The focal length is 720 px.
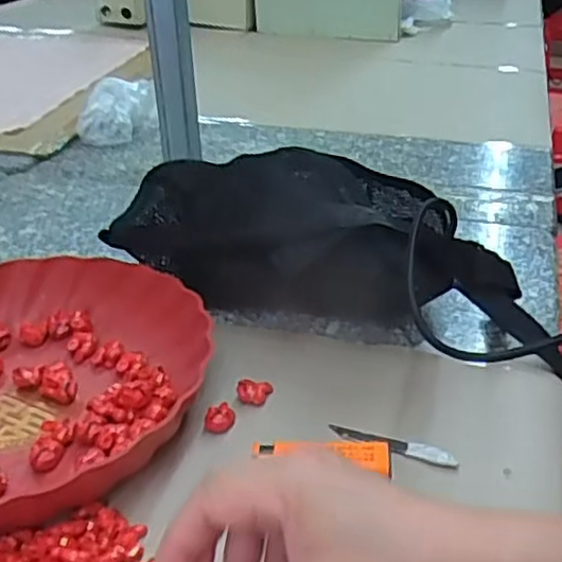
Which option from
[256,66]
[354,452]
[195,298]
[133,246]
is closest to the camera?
[354,452]

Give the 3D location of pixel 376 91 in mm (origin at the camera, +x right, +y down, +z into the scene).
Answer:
(187, -369, 1376)

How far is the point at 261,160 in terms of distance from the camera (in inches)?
21.17

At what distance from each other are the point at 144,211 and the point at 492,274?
0.258m

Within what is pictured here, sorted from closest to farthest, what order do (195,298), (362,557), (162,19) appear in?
(362,557), (195,298), (162,19)

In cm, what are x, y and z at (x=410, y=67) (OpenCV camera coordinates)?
(23.8, -39.2, 128.7)

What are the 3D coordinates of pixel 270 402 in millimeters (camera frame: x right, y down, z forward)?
(-6, 81, 483)

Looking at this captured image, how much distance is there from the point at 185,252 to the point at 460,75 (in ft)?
2.958

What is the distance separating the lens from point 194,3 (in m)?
1.716

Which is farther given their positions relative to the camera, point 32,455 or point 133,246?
point 133,246

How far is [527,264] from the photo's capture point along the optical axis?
2.047ft

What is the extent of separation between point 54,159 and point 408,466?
0.659m

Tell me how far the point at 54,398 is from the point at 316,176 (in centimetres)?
23.3

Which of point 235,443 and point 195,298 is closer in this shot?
point 235,443

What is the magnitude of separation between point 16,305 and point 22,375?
3.63 inches

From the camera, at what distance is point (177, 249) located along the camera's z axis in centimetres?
54.4

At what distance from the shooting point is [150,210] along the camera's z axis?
0.542 m

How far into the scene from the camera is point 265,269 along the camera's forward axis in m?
0.533

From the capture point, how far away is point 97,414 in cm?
46.7

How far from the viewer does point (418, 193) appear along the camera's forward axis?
0.550m

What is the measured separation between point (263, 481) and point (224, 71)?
123.3cm

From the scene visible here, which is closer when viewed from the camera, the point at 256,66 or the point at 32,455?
the point at 32,455

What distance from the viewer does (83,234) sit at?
2.336 ft
